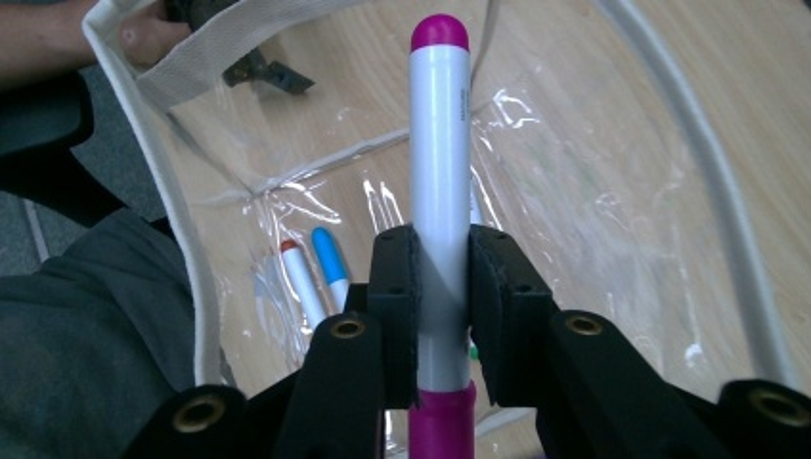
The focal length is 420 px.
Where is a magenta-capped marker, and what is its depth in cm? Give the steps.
Location: (440, 29)
Edge pixels: (414, 32), (465, 32)
Size in the image = 465 − 414 = 51 px
Actual size ≈ 1.4 cm
Distance = focal length × actual size / size in the image = 420 × 1.4 / 51 = 11.5 cm
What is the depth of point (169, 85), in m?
0.189
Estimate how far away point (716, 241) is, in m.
0.337
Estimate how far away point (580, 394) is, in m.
0.058
